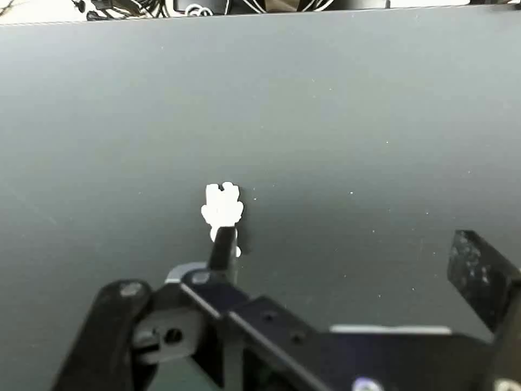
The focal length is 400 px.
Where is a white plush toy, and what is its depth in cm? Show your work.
Pixel: (221, 210)
Edge pixels: (202, 215), (242, 204)
Apparent size = sqrt((242 - 202)^2 + (215 - 204)^2) = 41 px
True size: about 5.1 cm
Depth = focal length * true size / apparent size = 400 * 5.1 / 41 = 49.8 cm
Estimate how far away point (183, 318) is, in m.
0.11
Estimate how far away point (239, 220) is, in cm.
50.9
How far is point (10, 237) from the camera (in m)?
0.52
